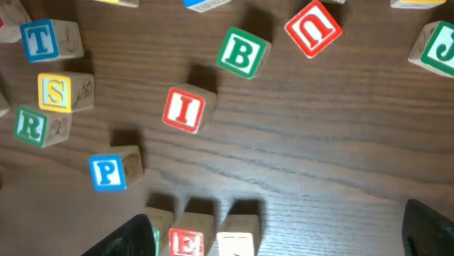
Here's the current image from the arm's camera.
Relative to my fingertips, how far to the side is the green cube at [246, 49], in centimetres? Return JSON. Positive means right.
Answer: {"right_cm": -1.7}
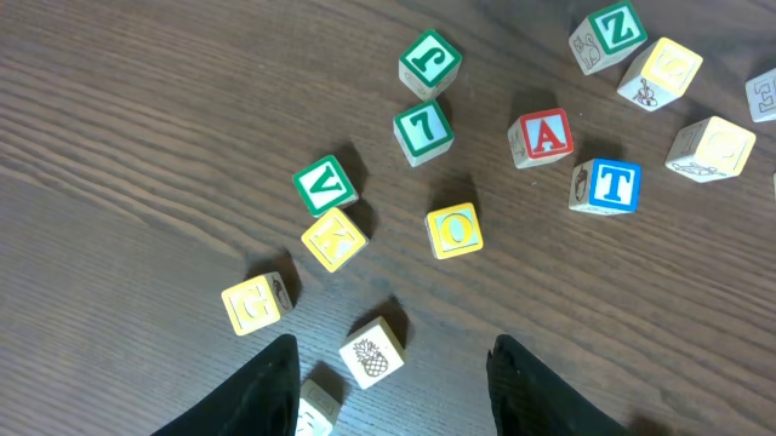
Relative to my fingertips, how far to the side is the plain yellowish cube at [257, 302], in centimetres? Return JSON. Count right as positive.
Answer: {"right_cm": -8.2}
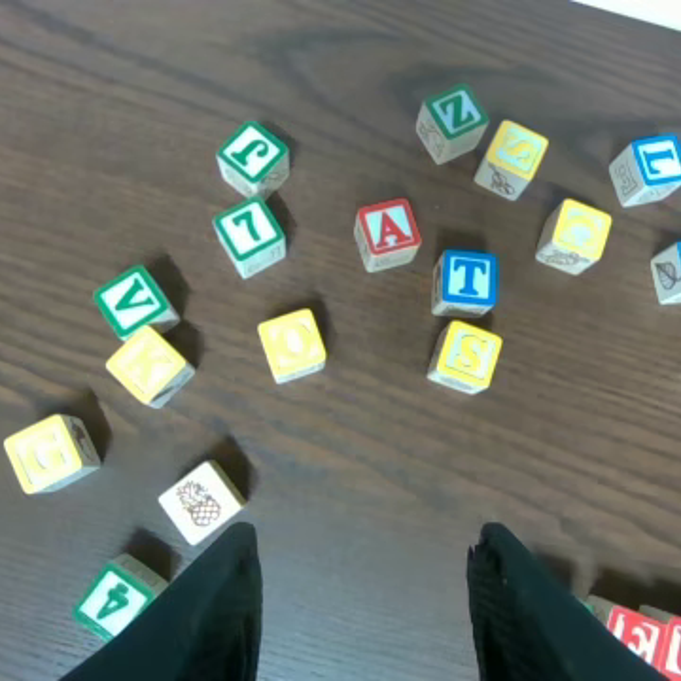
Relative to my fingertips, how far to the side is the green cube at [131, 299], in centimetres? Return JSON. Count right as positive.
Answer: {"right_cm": -11.9}
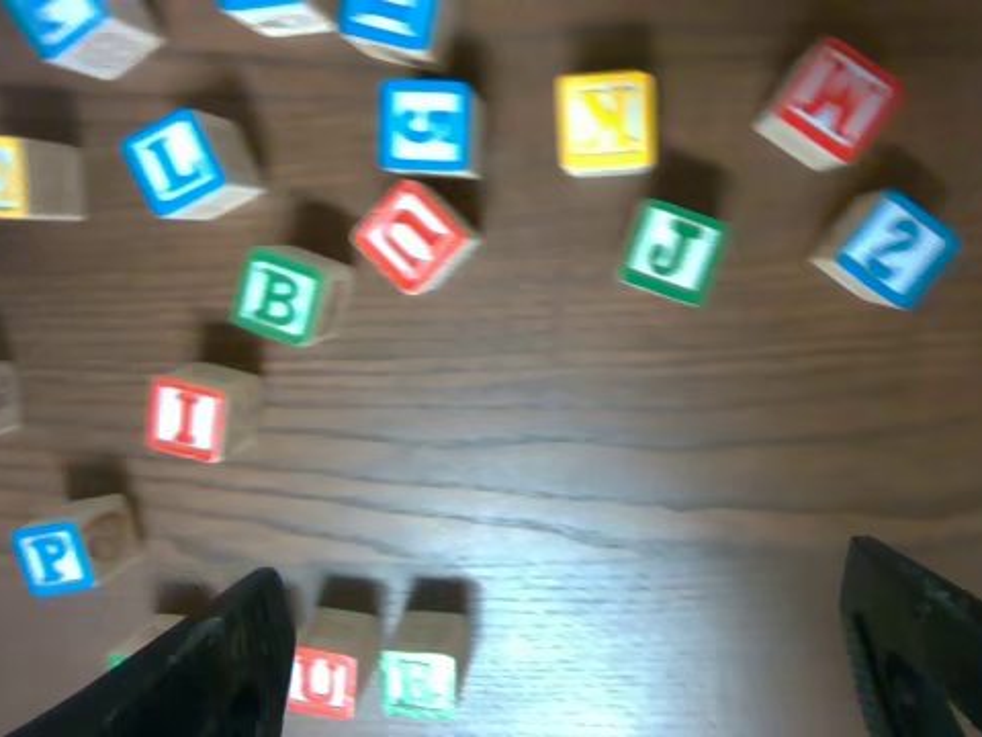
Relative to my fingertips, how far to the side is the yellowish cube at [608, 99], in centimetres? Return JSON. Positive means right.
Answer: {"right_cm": 2.0}
